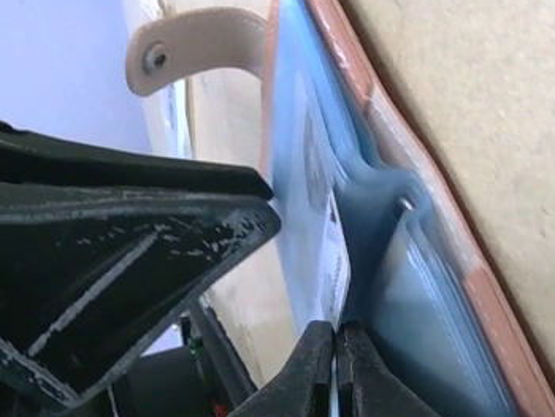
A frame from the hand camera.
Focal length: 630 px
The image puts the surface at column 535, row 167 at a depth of 3.5 inches.
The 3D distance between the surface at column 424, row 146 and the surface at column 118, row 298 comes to 4.2 inches.
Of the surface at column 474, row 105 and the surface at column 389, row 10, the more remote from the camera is the surface at column 389, row 10.
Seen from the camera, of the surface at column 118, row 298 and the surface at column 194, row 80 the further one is the surface at column 194, row 80.
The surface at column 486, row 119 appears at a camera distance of 3.9 inches.
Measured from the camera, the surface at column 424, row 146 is 4.6 inches away.
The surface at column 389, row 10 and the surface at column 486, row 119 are 1.4 inches apart.
